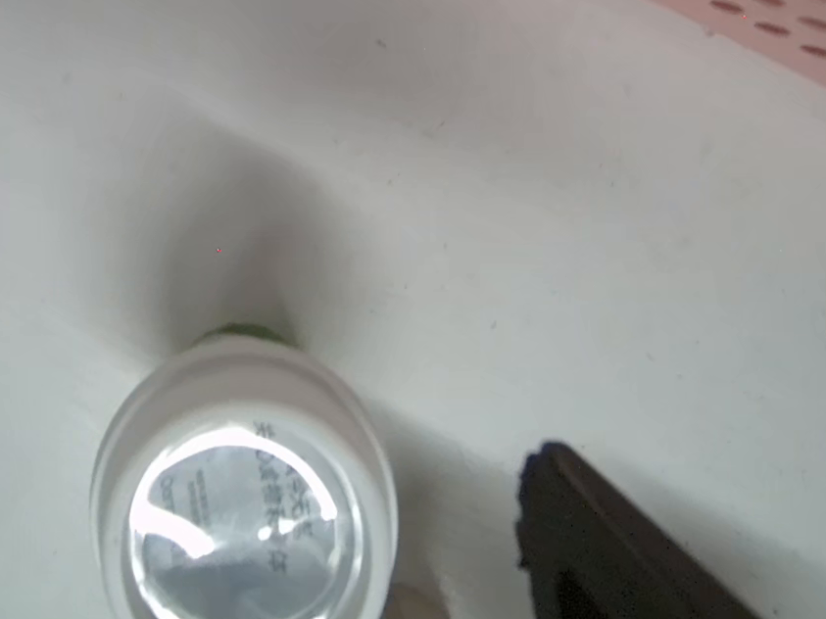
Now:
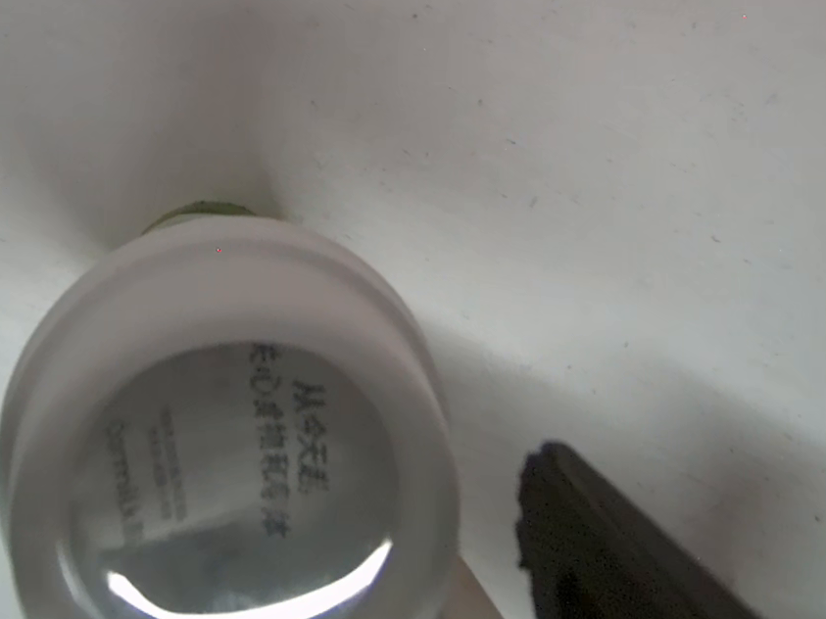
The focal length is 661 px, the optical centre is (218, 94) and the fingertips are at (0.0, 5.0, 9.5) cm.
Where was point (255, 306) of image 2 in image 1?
[262, 402]
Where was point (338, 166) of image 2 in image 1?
[337, 297]
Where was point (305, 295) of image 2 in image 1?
[296, 397]
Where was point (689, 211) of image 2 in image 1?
[623, 332]
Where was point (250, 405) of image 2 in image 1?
[256, 471]
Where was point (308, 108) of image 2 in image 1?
[312, 251]
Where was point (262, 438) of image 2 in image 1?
[266, 495]
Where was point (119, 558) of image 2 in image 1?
[173, 578]
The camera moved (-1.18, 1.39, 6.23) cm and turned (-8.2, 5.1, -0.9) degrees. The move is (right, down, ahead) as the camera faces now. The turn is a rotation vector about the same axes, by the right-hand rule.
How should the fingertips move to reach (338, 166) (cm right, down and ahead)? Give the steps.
Same point in image 1: (337, 297)
Lens distortion: small
With the camera's turn undone = (337, 297) rotated by (8.2, -5.1, 0.9) degrees = (272, 197)
Shift in x = 272 − 338 = -66 px
Pixels from centre = 272 − 218 = 54 px
Depth = (focal length × move right − pixels from centre × move ahead) ÷ shift = (661 × (-1.18) − 54 × 6.23) ÷ (-66) = (-779.98 − 336.42) ÷ (-66) = -1116.4 ÷ (-66) = 16.9 cm
Right of the camera ≈ 3.1 cm
Down from the camera ≈ 1.7 cm
From the fingertips = (right, down, depth) − fingertips = (3.1, 1.7, 16.9) − (0.0, 5.0, 9.5) = (3.1, -3.3, 7.4) cm
Between the fingers? no
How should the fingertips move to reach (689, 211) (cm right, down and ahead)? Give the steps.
Same point in image 1: (623, 332)
Lens distortion: small
With the camera's turn undone = (623, 332) rotated by (8.2, -5.1, 0.9) degrees = (530, 227)
Shift in x = 530 − 689 = -159 px
Pixels from centre = 530 − 218 = 312 px
Depth = (focal length × move right − pixels from centre × move ahead) ÷ shift = (661 × (-1.18) − 312 × 6.23) ÷ (-159) = (-779.98 − 1943.76) ÷ (-159) = -2723.74 ÷ (-159) = 17.1 cm
Right of the camera ≈ 12.2 cm
Down from the camera ≈ 2.8 cm
From the fingertips = (right, down, depth) − fingertips = (12.2, 2.8, 17.1) − (0.0, 5.0, 9.5) = (12.2, -2.2, 7.6) cm
Between the fingers? no
